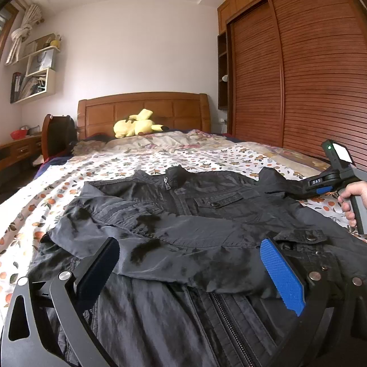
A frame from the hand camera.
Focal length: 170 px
What's the as-the-crow-flies distance from the wooden headboard at (142, 105) to the point at (255, 176) (inches)? Roughly is fine. Answer: Roughly 62 inches in a straight line.
How far from the camera would you say the point at (191, 304) is (inches)? Roughly is fine. Answer: Somewhere near 6 inches.
Which of the point at (56, 287) and the yellow plush toy at (138, 124) is the camera farther from? Answer: Looks like the yellow plush toy at (138, 124).
what depth is the black zip jacket at (191, 220) at
Report lengths in inches. Roughly is fine. Answer: Looks like 12 inches.
